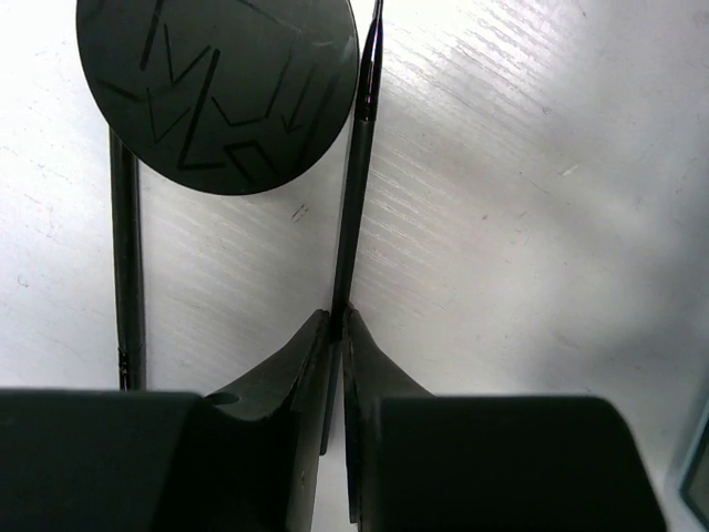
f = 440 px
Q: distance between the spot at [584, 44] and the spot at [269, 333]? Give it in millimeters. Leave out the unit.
129
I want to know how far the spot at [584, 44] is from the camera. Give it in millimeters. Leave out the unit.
117
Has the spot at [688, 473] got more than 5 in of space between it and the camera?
yes
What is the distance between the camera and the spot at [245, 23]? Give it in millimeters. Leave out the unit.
91
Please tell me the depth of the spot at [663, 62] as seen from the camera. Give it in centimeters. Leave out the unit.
11.8
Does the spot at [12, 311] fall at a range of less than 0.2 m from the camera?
yes
